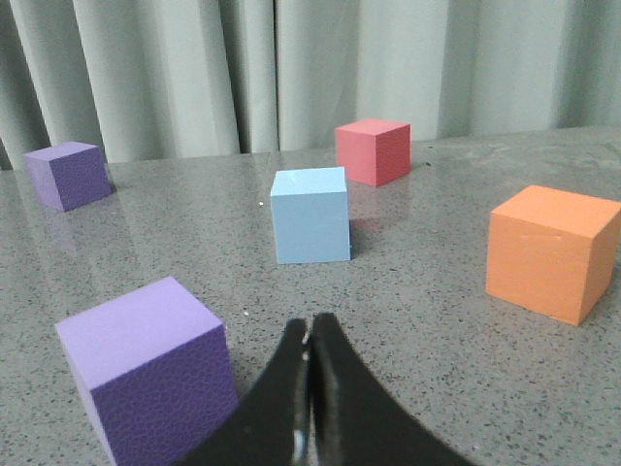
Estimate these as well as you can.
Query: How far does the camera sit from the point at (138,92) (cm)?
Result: 69.5 centimeters
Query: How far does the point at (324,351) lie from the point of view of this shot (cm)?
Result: 9.5 centimeters
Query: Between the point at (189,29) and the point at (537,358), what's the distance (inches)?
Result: 22.4 inches
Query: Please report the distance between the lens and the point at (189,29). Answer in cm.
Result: 63.5 centimeters
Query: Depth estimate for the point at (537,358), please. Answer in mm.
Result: 271 millimeters
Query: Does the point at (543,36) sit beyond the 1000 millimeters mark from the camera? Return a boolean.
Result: false
